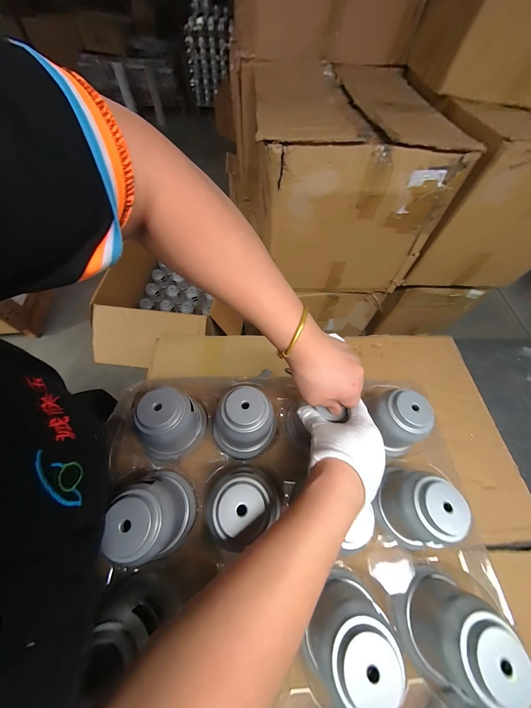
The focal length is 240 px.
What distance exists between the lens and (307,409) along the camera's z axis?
308mm

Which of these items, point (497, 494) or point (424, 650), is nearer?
point (424, 650)

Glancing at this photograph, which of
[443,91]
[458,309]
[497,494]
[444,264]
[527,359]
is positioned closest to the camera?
[497,494]

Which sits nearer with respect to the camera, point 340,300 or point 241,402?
point 241,402

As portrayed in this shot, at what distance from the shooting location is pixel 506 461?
0.462 m

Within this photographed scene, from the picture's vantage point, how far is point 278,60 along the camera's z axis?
2.822ft

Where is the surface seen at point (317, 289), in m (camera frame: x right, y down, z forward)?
(0.201, -0.246, 0.936)

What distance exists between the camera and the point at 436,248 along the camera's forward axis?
92.2cm

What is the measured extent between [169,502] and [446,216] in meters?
1.048

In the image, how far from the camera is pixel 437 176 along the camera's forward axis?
612mm

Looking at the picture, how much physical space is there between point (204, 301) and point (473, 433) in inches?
49.97

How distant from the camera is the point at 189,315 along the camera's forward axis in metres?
1.022

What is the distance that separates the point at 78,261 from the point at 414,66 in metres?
1.283

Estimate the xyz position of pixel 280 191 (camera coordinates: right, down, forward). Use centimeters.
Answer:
(3.8, -41.2, 61.9)

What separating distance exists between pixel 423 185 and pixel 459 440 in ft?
2.024

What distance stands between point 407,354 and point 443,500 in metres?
0.368

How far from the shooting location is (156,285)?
4.555 ft

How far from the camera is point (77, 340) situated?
5.188ft

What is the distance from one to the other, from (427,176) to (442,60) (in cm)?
48.3

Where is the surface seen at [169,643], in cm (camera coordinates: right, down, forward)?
(-5.9, 17.8, 15.0)

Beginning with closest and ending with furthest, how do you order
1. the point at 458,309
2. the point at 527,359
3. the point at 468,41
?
the point at 527,359 → the point at 468,41 → the point at 458,309

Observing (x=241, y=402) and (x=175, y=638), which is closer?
(x=175, y=638)

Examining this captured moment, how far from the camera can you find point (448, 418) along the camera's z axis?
501 millimetres
